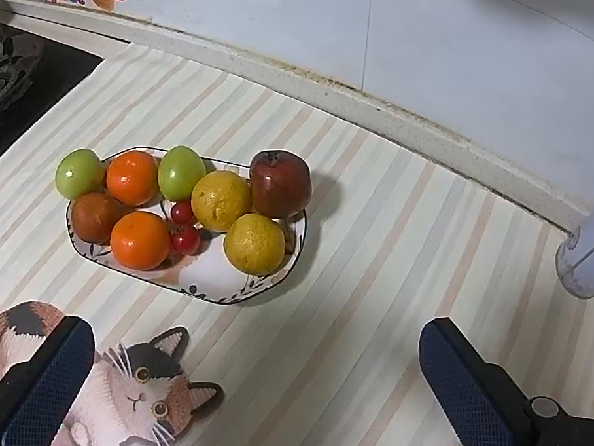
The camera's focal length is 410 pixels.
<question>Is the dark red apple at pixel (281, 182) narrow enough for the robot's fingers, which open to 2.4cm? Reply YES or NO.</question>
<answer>NO.</answer>
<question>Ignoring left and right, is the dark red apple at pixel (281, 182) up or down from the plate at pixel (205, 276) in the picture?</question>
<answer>Up.</answer>
